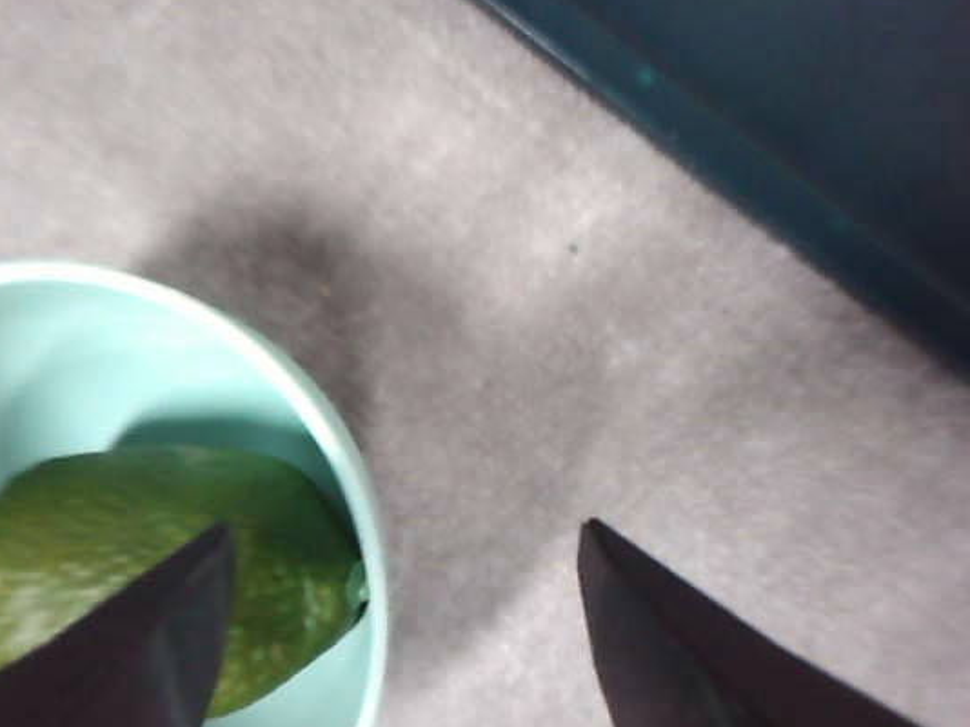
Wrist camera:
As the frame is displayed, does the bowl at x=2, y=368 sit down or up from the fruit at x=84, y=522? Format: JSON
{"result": "up"}
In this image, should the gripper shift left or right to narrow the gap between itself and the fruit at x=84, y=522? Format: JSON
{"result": "left"}
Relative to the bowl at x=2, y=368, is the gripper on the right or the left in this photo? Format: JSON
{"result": "right"}
